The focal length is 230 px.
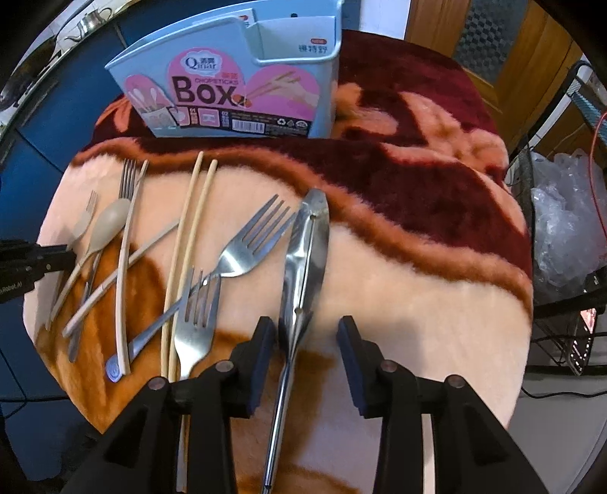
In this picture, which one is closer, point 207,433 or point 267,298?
point 207,433

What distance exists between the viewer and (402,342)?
11.6 cm

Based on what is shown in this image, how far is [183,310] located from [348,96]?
221mm

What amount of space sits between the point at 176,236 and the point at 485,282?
20.9cm

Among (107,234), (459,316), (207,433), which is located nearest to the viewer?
(207,433)

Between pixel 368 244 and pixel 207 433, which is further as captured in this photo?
pixel 368 244

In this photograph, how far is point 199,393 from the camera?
6.2 cm

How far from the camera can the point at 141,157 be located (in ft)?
0.551

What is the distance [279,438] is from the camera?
0.100 m

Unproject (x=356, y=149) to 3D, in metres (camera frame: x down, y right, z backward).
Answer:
(-0.083, 0.038, -0.151)

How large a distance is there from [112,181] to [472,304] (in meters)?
0.321

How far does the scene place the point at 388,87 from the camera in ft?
0.580

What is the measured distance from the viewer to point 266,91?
0.121 metres

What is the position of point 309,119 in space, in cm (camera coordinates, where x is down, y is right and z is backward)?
(-10.4, 0.3, -14.4)

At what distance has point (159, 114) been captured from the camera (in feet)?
0.478

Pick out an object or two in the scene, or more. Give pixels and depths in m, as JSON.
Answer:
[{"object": "plush blanket", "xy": [417, 289], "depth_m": 0.123}, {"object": "steel peeler", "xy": [307, 258], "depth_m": 0.121}, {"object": "pale blue utensil holder", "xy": [243, 76], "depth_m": 0.108}]

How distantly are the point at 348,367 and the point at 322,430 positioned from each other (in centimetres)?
5.1

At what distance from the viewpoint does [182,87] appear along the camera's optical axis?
0.377ft
